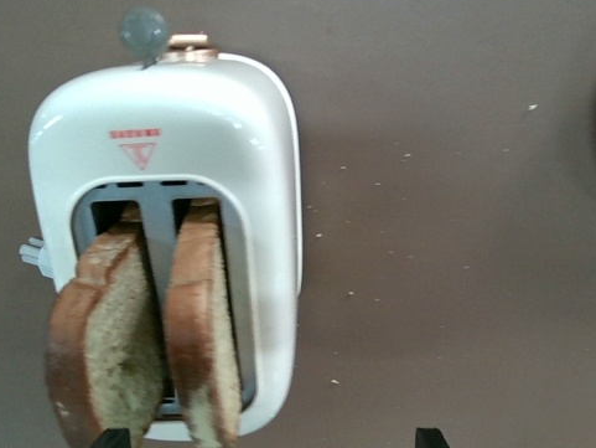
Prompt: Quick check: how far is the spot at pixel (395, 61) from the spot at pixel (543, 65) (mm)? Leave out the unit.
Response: 113

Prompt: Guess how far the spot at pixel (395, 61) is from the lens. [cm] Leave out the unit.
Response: 37.1

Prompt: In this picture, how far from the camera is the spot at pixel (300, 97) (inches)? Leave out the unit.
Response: 15.0

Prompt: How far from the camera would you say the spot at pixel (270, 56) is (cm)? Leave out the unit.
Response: 37.0

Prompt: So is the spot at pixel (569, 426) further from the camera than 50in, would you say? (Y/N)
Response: N

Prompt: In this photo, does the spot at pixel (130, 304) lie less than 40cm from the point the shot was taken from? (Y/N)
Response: Y

